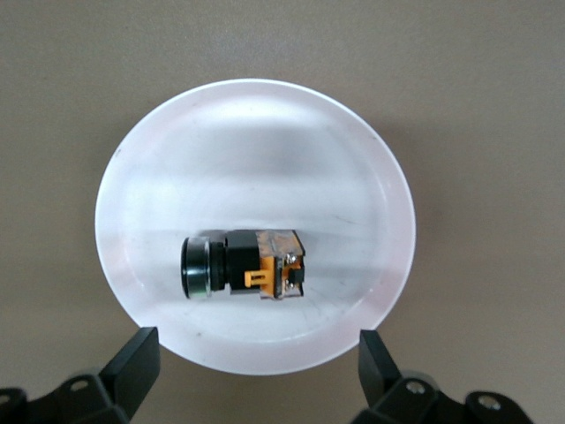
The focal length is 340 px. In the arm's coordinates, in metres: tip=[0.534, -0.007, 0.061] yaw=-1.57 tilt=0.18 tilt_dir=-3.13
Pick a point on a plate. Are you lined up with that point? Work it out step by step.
Plate: pixel (255, 132)
Where the gripper would land: (265, 300)
Offset right in the picture ~ -0.004 m
Offset up in the picture ~ 0.093 m
Picture right, in the arm's axes = (cos(yaw), sin(yaw)) = (cos(-1.57), sin(-1.57)) = (0.001, -1.000)
Picture up, in the arm's axes = (-sin(yaw), cos(yaw)) = (1.000, 0.001)
Move = offset right * picture right + offset up * picture up = -0.004 * (0.001, -1.000) + 0.093 * (1.000, 0.001) = (0.093, 0.004) m
Target = tip + move = (0.534, -0.007) + (0.093, 0.004) = (0.627, -0.003) m
Distance to move = sqrt(0.093**2 + 0.004**2) = 0.093 m
Lined up (within 0.02 m)? 0.093 >= 0.02, so no
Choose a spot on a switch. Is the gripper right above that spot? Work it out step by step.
Switch: pixel (243, 265)
Where the gripper would land: (265, 300)
Offset right in the picture ~ -0.011 m
Offset up in the picture ~ 0.024 m
Picture right, in the arm's axes = (cos(yaw), sin(yaw)) = (cos(-1.57), sin(-1.57)) = (0.001, -1.000)
Picture up, in the arm's axes = (-sin(yaw), cos(yaw)) = (1.000, 0.001)
Move = offset right * picture right + offset up * picture up = -0.011 * (0.001, -1.000) + 0.024 * (1.000, 0.001) = (0.024, 0.011) m
Target = tip + move = (0.534, -0.007) + (0.024, 0.011) = (0.558, 0.004) m
Distance to move = sqrt(0.024**2 + 0.011**2) = 0.026 m
Lined up (within 0.02 m)? 0.026 >= 0.02, so no
